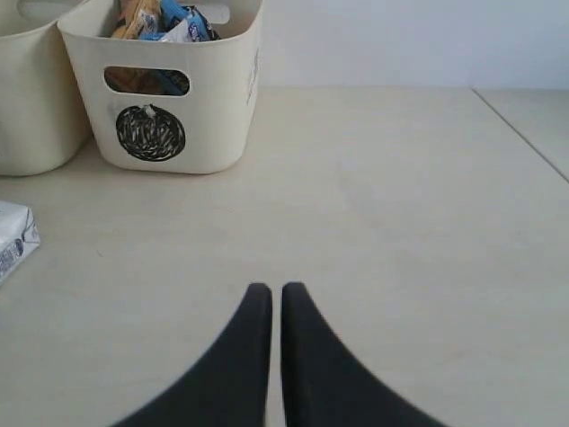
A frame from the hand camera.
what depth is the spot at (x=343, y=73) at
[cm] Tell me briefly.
The depth of the spot at (x=343, y=73) is 65.7 centimeters.
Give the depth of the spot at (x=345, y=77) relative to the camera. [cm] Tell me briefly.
Seen from the camera, the spot at (x=345, y=77) lies at a depth of 66.2 centimeters.
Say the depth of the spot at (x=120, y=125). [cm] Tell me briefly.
The spot at (x=120, y=125) sits 42.9 centimeters from the camera.
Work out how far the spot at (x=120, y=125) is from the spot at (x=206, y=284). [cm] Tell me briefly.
The distance of the spot at (x=120, y=125) from the spot at (x=206, y=284) is about 18.8 centimeters.
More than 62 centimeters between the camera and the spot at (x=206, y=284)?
Nope.
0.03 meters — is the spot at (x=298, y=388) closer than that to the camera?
Nope.
